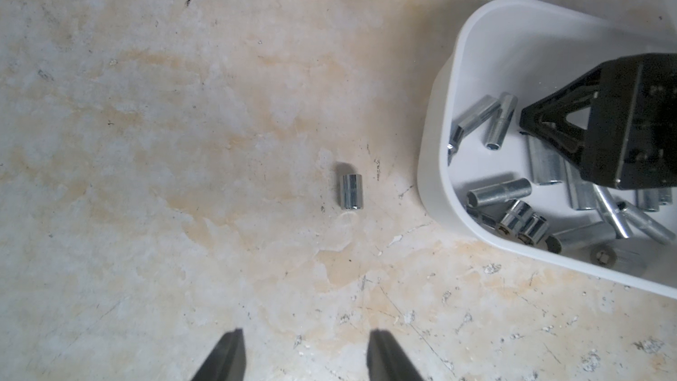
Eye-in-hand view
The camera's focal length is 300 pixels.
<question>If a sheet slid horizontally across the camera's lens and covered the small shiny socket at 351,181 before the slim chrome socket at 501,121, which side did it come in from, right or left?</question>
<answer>Left.</answer>
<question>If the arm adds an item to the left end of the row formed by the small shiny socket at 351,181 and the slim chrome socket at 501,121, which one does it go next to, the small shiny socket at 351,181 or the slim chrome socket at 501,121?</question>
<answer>The small shiny socket.</answer>
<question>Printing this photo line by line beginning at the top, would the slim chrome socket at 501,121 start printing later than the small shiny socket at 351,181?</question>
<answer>No.</answer>
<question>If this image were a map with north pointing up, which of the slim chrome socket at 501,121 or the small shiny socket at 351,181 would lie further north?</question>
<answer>The slim chrome socket.</answer>
